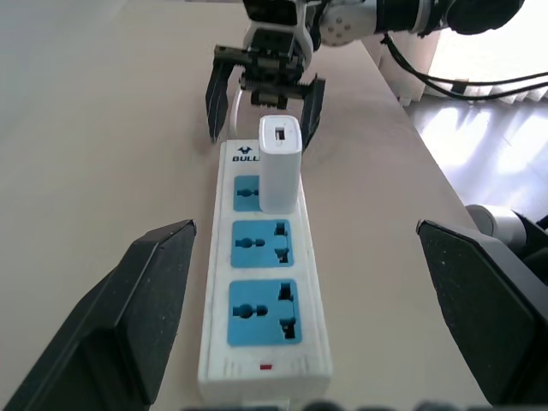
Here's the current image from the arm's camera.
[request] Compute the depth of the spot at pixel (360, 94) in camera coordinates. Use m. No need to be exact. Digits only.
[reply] 0.38
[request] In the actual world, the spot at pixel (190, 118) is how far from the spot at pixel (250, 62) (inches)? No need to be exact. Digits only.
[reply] 4
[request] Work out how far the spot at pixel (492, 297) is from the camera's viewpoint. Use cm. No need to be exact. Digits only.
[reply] 7
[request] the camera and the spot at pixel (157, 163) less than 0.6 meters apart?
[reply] yes
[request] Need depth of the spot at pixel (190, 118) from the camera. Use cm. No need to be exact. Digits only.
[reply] 34
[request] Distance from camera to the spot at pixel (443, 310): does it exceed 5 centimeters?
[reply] yes
